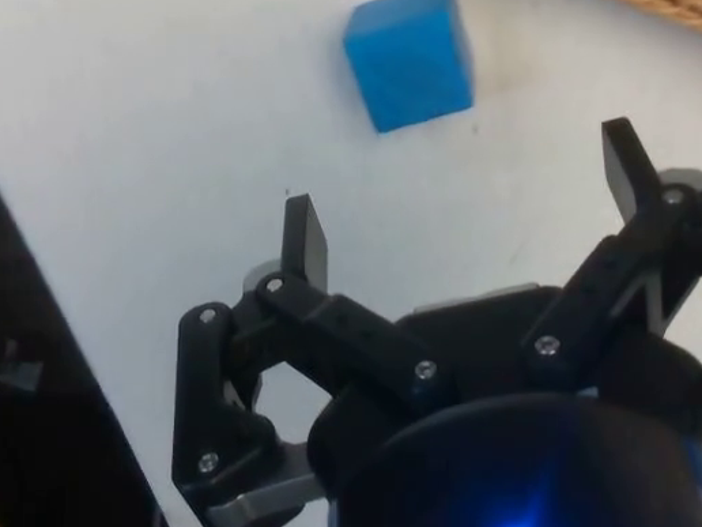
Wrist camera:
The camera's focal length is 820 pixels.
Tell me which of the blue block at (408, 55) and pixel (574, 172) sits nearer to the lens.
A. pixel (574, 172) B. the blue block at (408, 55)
B. the blue block at (408, 55)
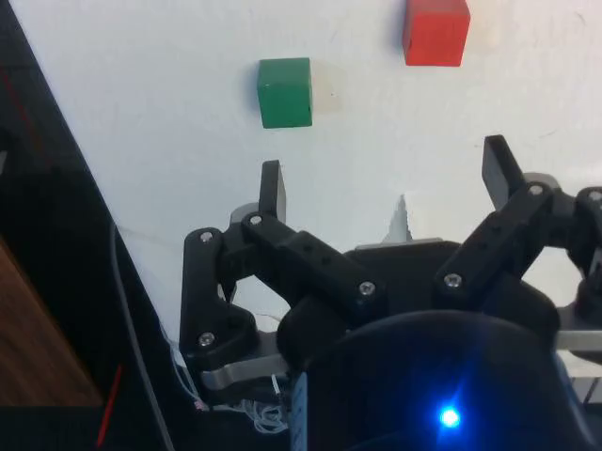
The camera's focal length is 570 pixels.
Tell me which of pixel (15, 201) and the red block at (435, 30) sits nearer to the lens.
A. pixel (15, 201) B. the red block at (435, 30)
B. the red block at (435, 30)
